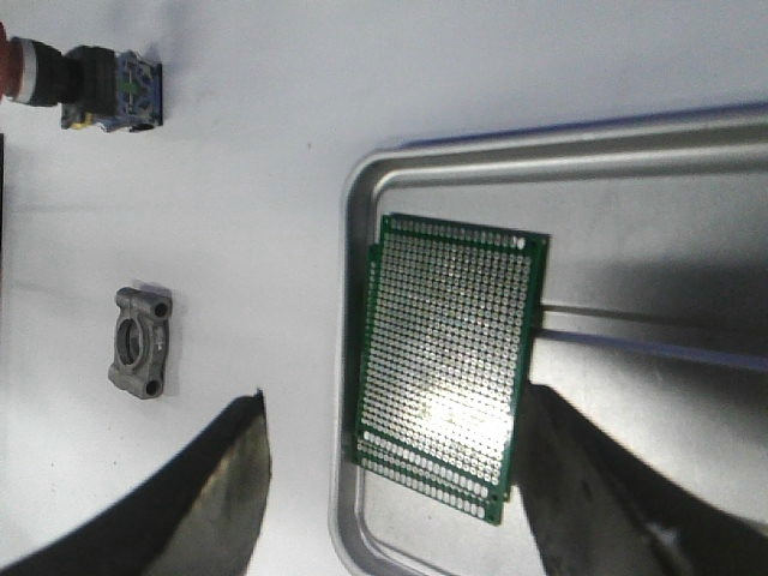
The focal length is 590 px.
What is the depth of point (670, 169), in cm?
14.7
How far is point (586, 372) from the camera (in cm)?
16.2
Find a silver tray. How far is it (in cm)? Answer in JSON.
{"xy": [652, 204], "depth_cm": 15.0}
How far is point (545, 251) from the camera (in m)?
0.169
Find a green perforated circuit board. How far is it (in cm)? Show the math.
Pixel: (454, 288)
Opposite edges: (423, 493), (462, 223)
Span in the image = √((462 - 423)² + (493 - 223)²) = 273 px
True span ≈ 9.0 cm
Distance = focal length · true span / span in the image = 590 · 9.0 / 273 = 19.5 cm
